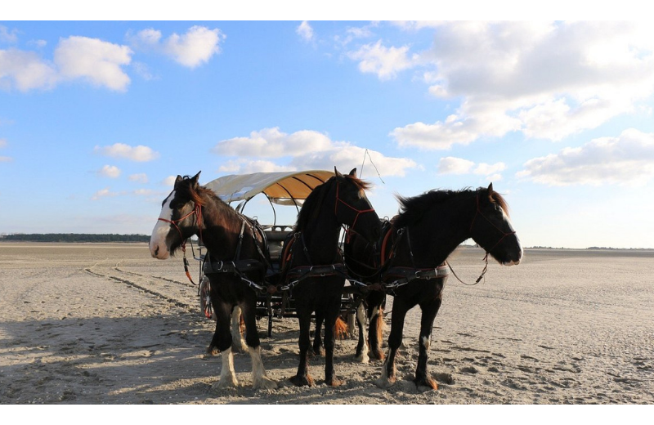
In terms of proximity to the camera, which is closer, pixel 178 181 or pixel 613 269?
pixel 178 181

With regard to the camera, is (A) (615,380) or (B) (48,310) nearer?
(A) (615,380)

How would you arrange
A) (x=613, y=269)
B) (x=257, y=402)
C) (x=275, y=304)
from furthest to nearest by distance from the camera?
(x=613, y=269), (x=275, y=304), (x=257, y=402)

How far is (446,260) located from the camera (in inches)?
229

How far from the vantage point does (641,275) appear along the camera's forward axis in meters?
25.5

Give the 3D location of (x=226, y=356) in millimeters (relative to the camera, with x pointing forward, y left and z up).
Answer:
(5609, 1206, -1738)

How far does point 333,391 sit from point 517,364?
10.2 ft

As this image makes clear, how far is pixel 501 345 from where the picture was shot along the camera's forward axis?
326 inches

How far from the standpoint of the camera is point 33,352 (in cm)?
721

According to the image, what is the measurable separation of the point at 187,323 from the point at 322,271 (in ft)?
18.8

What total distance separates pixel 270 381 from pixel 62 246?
70.0m

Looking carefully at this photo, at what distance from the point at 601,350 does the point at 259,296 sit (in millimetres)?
5897

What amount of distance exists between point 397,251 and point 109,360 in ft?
15.0

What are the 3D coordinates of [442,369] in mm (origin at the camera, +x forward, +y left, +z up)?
(6582, -1635, -2224)

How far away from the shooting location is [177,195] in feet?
17.1

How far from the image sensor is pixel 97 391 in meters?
5.44

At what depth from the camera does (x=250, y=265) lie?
5652 mm

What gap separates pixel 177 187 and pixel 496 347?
6021 mm

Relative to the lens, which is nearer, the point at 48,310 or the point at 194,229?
the point at 194,229

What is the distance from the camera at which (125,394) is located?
540 centimetres

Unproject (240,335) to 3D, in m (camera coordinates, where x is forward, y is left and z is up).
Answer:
(7.67, 1.42, -2.03)

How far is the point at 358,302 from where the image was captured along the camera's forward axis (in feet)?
22.9

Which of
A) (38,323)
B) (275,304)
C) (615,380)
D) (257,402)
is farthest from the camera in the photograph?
(38,323)
